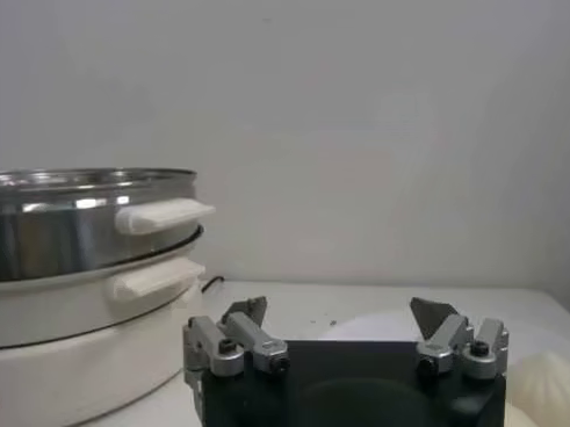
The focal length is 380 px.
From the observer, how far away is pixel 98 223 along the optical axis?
0.33 metres

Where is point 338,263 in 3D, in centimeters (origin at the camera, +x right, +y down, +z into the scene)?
(9.8, 9.1, 67.9)

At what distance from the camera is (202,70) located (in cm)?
67.9

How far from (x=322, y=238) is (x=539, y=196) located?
1.210 feet

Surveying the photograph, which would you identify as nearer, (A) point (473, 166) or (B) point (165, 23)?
(A) point (473, 166)

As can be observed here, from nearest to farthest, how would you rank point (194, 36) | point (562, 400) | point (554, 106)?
point (562, 400)
point (554, 106)
point (194, 36)

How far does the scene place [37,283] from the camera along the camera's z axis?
31.2cm

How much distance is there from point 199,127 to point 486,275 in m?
0.57

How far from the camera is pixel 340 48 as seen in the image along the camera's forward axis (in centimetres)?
61.3

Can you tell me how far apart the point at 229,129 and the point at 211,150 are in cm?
5.0

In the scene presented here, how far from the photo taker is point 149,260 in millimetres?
372

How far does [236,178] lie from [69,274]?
0.40 meters

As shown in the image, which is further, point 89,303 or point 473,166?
point 473,166

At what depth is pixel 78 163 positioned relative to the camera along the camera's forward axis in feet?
2.51

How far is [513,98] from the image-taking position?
55.8 cm

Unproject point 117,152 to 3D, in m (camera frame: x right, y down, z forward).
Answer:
(-0.309, -0.114, 0.742)

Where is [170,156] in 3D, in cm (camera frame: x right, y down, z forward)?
(-20.7, -10.5, 71.8)

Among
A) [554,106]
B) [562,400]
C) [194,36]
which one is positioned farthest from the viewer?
[194,36]

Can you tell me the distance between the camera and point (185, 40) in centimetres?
67.8

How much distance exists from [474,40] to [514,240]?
330mm

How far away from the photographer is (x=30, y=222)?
11.92 inches

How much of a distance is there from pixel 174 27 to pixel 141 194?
44.6cm

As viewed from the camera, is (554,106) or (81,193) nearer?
(81,193)
